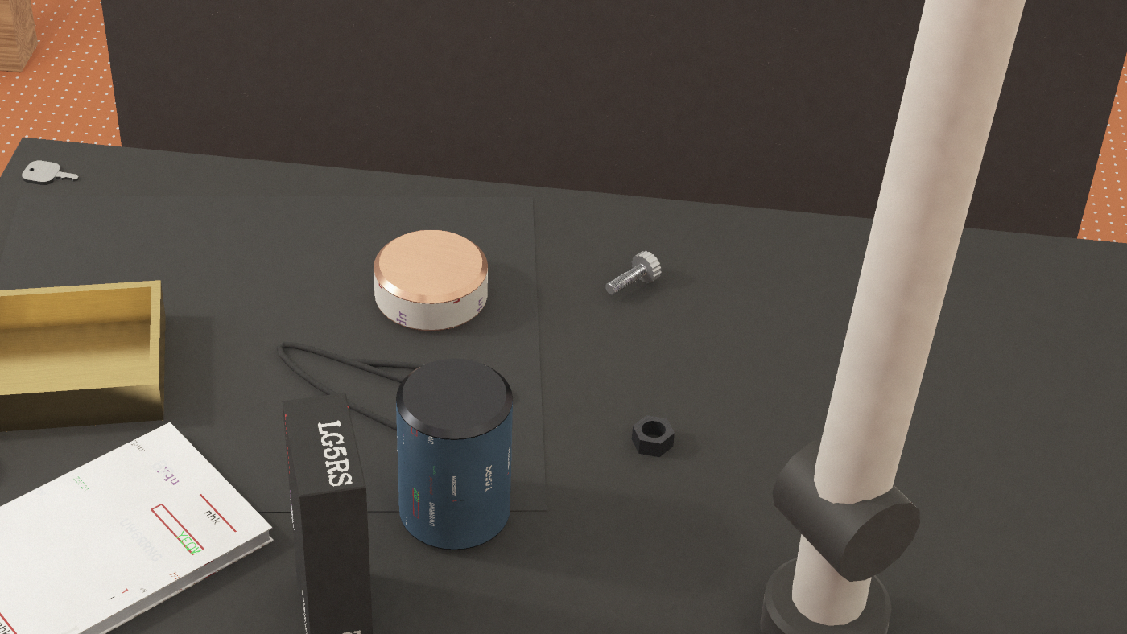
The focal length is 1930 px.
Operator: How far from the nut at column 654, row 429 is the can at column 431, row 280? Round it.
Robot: 0.2 meters
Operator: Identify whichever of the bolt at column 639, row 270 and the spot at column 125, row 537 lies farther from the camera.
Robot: The bolt at column 639, row 270
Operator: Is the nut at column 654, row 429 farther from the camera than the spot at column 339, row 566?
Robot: Yes
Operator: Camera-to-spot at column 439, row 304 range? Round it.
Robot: 1.4 meters
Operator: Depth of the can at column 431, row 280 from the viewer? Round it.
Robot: 1.4 meters
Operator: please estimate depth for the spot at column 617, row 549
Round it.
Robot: 1.3 meters
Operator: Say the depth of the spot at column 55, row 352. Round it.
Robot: 1.4 meters
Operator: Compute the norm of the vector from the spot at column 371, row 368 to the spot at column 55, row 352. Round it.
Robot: 0.2 meters
